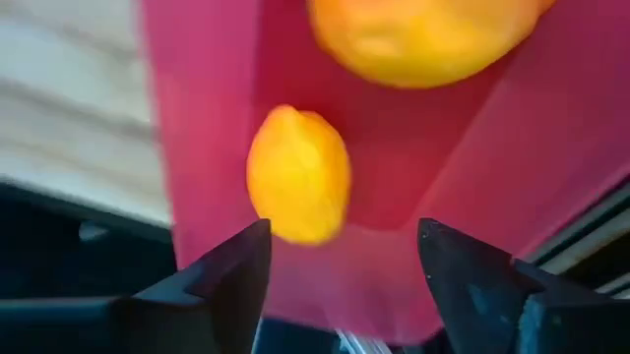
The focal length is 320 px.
The gap from the gripper tips to the yellow lemon located at (298, 160) is around 35 millimetres.
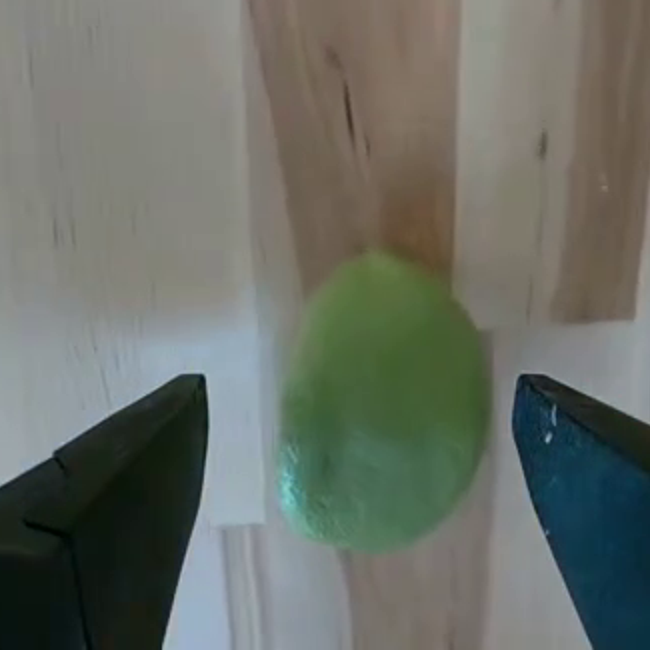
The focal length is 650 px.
The gap from the gripper tips to the green fruit is around 7 millimetres.
